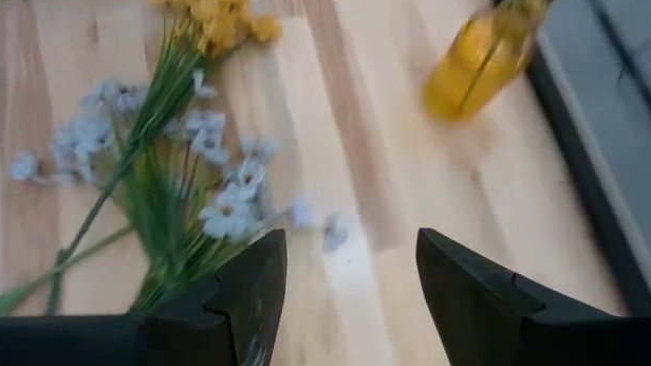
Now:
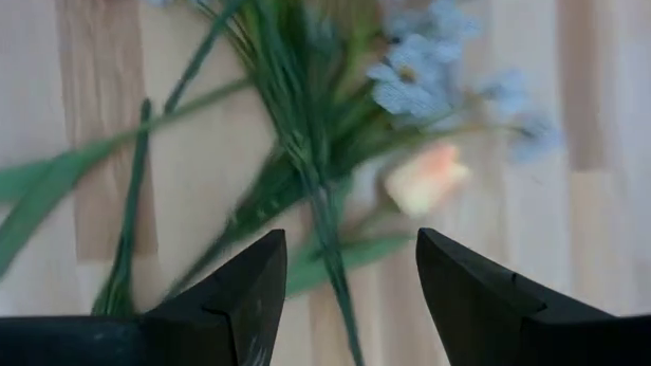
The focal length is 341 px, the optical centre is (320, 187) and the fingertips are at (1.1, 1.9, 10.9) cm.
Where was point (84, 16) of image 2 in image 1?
[18, 200]
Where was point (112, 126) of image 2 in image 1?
[35, 272]
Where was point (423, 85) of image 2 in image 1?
[238, 215]
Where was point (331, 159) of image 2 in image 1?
[184, 272]
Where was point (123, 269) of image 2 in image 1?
out of view
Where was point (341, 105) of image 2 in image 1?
[192, 234]
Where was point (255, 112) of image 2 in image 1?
[137, 248]
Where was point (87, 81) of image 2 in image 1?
[20, 244]
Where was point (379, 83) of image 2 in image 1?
[207, 219]
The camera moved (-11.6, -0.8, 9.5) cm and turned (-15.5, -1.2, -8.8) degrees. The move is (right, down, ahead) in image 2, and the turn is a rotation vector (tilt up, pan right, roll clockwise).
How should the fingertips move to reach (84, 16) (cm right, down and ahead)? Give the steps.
Match in image 1: (18, 200)
Lens distortion: small
Corrected for the turn = (18, 200) rotated by (15.5, 1.2, 8.8) degrees = (26, 59)
Shift in x = 26 - 84 = -58 px
Pixels from centre = 26 - 320 = -294 px
Depth = (focal length * move right - pixels from centre * move ahead) / shift = (341 * (-11.6) - (-294) * 9.5) / (-58) = (-3955.6 - (-2793)) / (-58) = -1162.6 / (-58) = 20.0 cm
Right of the camera: about -14.2 cm
Down from the camera: about -10.2 cm
From the fingertips = (right, down, depth) - fingertips = (-14.2, -10.2, 20.0) - (1.1, 1.9, 10.9) = (-15.3, -12.1, 9.1) cm
Is that point where the fingertips would close? no
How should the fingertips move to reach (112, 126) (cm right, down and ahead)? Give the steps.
Match in image 1: (35, 272)
Lens distortion: too large to triangulate
Depth by eye: about 19.9 cm
Right of the camera: about -12.3 cm
Down from the camera: about -3.6 cm
From the fingertips = (right, down, depth) - fingertips = (-12.3, -3.6, 19.9) - (1.1, 1.9, 10.9) = (-13.4, -5.5, 9.0) cm
Is that point where the fingertips would close? no
